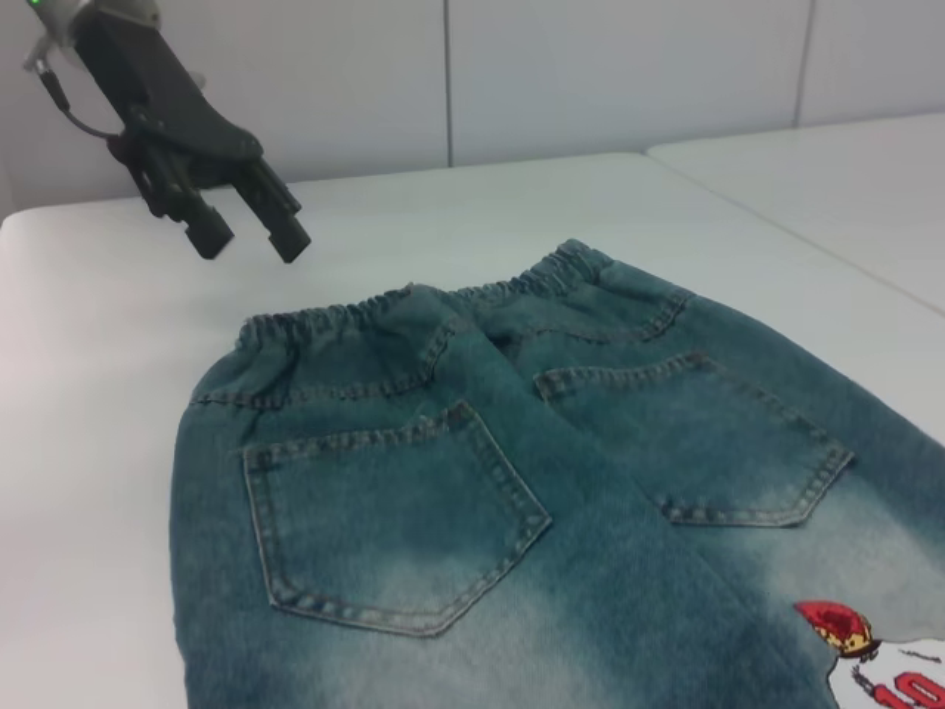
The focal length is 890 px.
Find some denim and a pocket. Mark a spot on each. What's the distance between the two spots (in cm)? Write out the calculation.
Denim: pixel (563, 486), depth ≈ 38.5 cm
Pocket: pixel (389, 531), depth ≈ 37.8 cm
Offset across the image ≈ 7.6 cm
Depth offset = 38.5 - 37.8 = 0.7 cm
Total distance = √(offset across the image² + depth offset²) = √(7.6² + 0.7²) = 7.6 cm
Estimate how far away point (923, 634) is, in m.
0.324
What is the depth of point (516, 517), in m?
0.377
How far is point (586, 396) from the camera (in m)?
0.466
